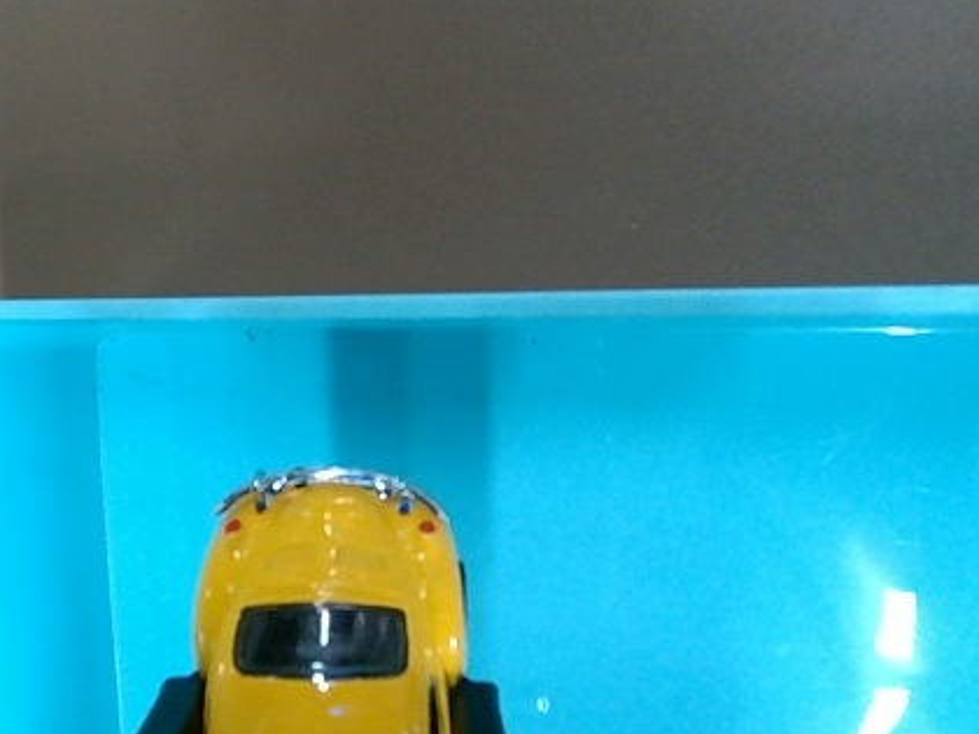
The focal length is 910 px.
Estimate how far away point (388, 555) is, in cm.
14.9
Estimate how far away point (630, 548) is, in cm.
25.1
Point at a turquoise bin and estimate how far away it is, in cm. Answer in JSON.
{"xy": [800, 541], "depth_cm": 23.5}
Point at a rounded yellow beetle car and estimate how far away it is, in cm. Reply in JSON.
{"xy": [329, 600], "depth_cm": 14.2}
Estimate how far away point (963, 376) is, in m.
0.217
